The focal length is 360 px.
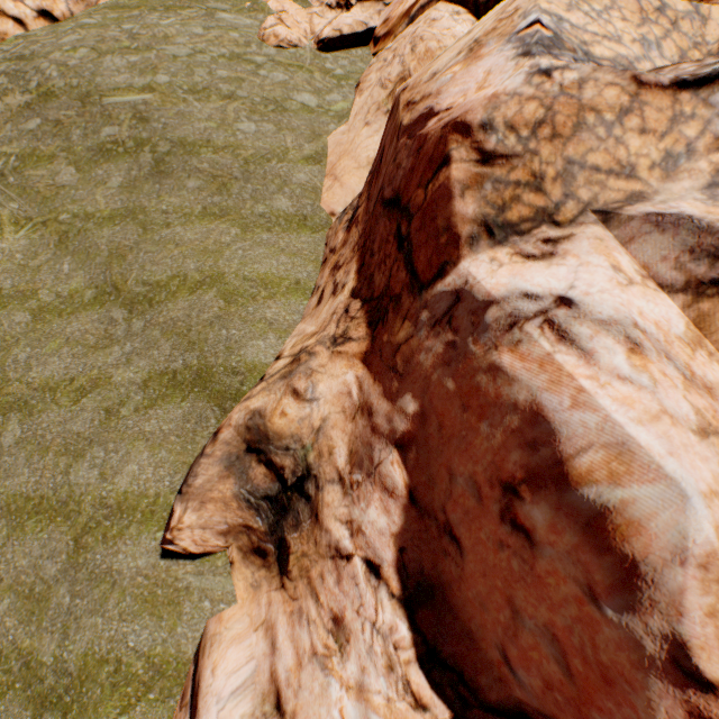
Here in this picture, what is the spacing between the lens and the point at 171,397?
9469 millimetres

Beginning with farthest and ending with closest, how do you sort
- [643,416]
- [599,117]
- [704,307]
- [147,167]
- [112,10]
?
1. [112,10]
2. [147,167]
3. [599,117]
4. [704,307]
5. [643,416]

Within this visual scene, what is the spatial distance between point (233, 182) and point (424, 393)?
37.7 feet

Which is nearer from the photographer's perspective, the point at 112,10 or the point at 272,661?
the point at 272,661

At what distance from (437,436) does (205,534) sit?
5.82m

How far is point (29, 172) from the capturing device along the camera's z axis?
13.5m

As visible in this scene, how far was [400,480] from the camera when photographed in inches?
204

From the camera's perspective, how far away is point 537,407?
127 inches

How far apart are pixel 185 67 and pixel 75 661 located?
1991 cm

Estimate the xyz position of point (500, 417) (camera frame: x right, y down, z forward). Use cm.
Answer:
(140, 58, 358)

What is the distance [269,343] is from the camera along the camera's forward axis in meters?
9.54

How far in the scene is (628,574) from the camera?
2.40m

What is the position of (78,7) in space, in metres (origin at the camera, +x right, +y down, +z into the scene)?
(-15.69, -19.64, 20.05)

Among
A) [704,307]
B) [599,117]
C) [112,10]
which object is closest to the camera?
[704,307]

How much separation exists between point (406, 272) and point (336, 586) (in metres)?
5.15

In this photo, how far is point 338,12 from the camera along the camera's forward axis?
59.7 feet

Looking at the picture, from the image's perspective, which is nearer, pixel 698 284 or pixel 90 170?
pixel 698 284

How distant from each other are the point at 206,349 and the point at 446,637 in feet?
27.0

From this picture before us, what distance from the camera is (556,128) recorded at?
412 cm

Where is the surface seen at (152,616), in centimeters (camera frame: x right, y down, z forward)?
(-421, 521, 730)

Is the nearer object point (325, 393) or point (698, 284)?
point (698, 284)

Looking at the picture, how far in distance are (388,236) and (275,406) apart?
13.3ft

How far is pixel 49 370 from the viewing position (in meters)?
10.3
